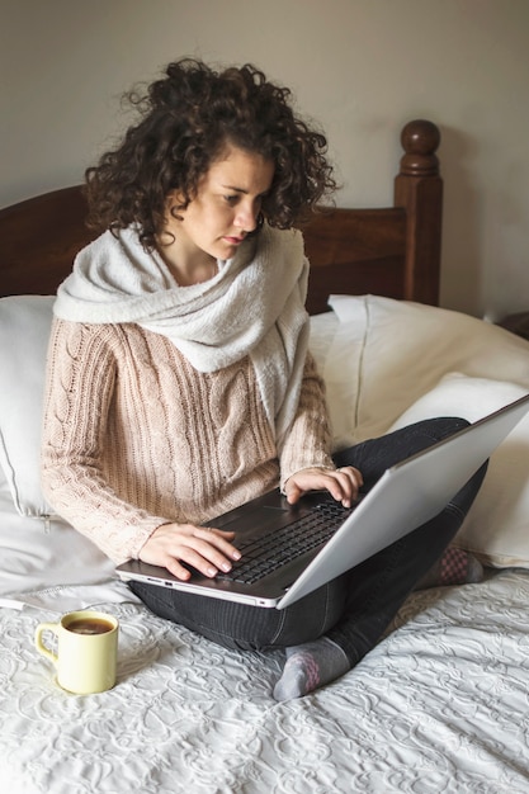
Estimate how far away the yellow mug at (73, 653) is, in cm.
131.2
